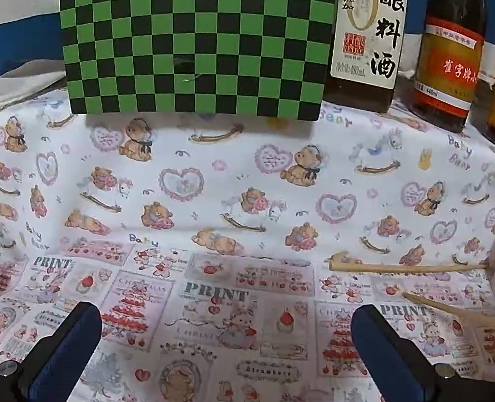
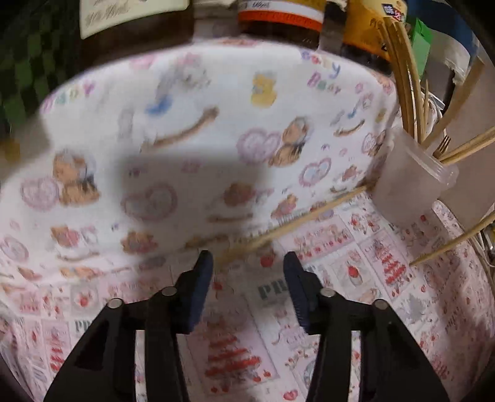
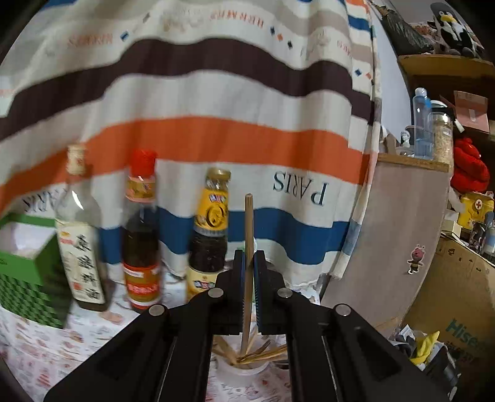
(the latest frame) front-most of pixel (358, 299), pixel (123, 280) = Pixel (123, 280).
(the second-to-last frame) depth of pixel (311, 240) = 17 centimeters.
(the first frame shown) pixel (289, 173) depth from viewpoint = 24 centimeters.
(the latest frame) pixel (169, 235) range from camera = 28 centimeters.
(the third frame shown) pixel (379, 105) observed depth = 28 centimeters.
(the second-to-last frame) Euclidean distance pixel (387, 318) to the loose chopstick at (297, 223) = 13 centimeters.
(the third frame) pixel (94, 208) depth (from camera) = 20 centimeters.
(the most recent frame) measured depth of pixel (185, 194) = 25 centimeters.
